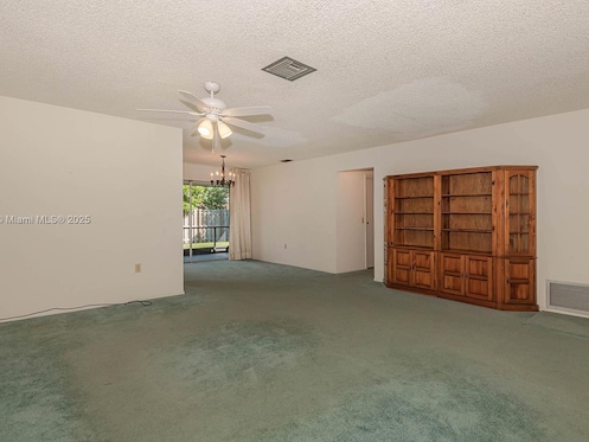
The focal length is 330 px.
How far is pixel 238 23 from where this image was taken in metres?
2.34

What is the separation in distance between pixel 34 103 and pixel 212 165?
514cm

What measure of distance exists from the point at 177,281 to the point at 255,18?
4.33 m

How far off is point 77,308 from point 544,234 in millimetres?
6446

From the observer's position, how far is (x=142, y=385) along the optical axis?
2.58 m

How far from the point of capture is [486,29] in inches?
90.4

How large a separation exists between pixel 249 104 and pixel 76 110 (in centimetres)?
243

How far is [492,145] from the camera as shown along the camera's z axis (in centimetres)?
478

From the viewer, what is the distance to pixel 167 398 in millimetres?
2378

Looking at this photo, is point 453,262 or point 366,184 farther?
point 366,184

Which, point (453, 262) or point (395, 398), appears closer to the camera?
point (395, 398)

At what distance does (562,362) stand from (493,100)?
9.23 ft

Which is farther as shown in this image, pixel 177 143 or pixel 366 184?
pixel 366 184

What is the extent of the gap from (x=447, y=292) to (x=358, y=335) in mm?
2243

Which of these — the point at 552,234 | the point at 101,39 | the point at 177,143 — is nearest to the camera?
the point at 101,39

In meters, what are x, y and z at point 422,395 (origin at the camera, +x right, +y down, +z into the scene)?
(0.91, 1.23, 2.28)

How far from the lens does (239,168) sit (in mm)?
9668

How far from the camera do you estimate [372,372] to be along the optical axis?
8.64 feet

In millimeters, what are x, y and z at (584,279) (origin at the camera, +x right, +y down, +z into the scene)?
(3731, 744, 3964)

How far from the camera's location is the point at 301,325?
387 cm

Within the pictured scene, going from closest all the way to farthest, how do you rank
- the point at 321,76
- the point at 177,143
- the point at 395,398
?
the point at 395,398 < the point at 321,76 < the point at 177,143

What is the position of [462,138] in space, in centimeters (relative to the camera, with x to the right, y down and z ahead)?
(273, -134, 512)

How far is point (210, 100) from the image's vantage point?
123 inches
